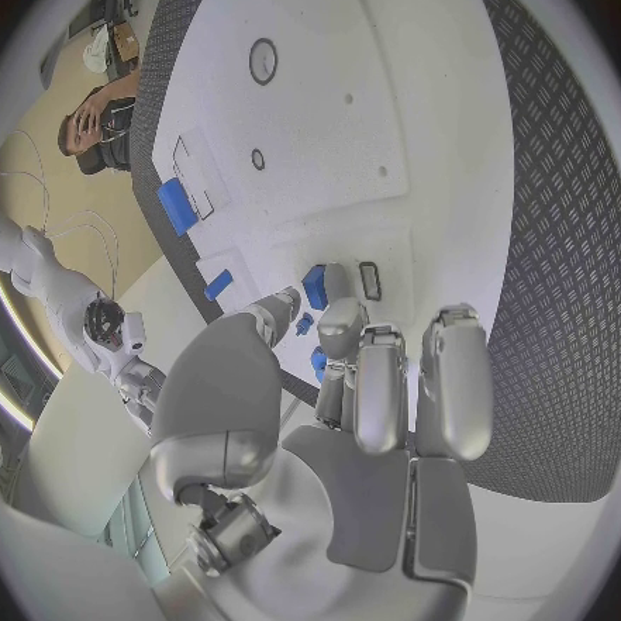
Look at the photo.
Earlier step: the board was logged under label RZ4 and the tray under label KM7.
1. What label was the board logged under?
The board was logged under label RZ4.
2. Which object, the surface at (423,300) or the small blue peg at (304,324), has more distance to the camera?
The small blue peg at (304,324).
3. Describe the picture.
A silver robot hand reaches over a white board with several blue pieces on and around it, while a person sits in the background with a hand to their face.
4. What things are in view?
A silver robot hand, a white robot arm, blue pieces, a white board with outlined shapes, a dark textured mat and a person are in view.
5. Where along the depth axis is the surface at (258,117), counting from the camera in cm?
~9.0 centimeters.
